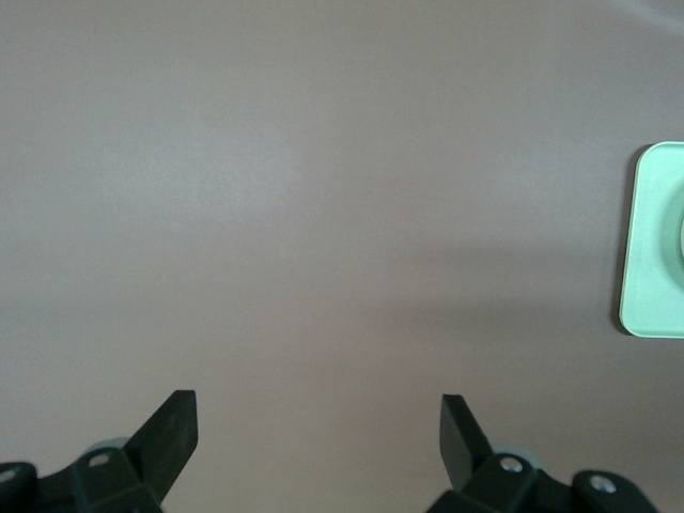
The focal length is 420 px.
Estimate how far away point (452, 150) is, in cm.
55.2
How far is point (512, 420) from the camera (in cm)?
59.6
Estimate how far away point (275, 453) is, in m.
0.601
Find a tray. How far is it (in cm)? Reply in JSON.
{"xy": [647, 246], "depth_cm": 56.5}
